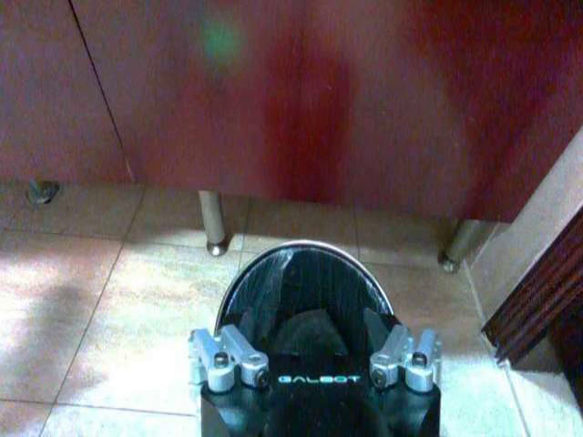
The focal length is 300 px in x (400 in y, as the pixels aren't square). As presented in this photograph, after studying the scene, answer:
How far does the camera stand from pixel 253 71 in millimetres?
436

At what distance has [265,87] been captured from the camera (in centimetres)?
44.9

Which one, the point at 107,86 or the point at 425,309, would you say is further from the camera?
the point at 425,309

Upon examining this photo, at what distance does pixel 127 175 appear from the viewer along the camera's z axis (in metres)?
0.565

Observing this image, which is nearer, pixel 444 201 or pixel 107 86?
pixel 107 86

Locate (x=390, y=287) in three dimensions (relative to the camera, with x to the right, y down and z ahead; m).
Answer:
(0.229, 0.112, 0.708)

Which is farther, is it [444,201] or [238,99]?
[444,201]

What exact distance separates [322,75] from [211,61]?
160mm

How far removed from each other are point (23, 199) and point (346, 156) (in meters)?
0.869

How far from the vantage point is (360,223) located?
799 mm

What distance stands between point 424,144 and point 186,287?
1.803ft

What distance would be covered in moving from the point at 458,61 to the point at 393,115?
10.0 cm

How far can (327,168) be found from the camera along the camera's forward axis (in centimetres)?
53.4

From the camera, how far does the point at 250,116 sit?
0.480 meters

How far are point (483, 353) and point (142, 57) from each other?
760mm

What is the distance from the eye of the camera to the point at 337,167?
531mm

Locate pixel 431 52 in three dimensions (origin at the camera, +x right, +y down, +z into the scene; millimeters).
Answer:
(189, -178, 407)

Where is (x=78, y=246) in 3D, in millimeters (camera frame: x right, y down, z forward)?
(-533, 40, 731)

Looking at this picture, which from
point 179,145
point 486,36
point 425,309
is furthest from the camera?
point 425,309

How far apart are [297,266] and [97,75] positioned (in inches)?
14.94

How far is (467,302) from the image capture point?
2.255 feet

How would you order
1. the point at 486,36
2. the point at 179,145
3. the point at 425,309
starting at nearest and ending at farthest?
the point at 486,36 → the point at 179,145 → the point at 425,309

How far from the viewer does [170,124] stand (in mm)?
495
